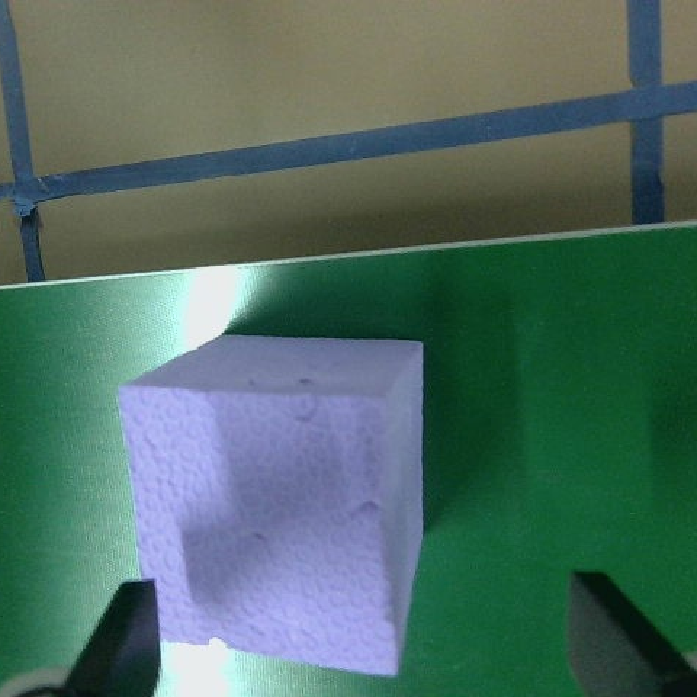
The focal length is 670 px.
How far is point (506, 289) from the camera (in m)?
0.173
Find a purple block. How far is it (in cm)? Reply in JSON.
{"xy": [285, 494], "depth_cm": 14.5}
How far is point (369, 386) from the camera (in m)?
0.143
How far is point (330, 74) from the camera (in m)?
0.243
